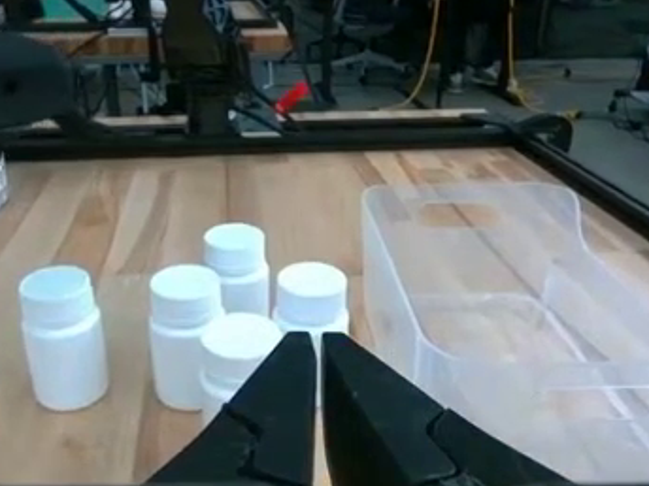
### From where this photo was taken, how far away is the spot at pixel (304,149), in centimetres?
Approximately 75.5 cm.

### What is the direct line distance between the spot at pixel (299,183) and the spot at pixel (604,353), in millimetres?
Approximately 360 mm.

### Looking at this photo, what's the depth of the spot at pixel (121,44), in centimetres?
Approximately 173.0 cm.

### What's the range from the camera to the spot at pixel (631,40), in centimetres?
Approximately 491.4 cm.

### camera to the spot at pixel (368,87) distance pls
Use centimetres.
Approximately 472.3 cm.

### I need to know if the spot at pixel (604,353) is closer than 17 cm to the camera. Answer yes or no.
No.

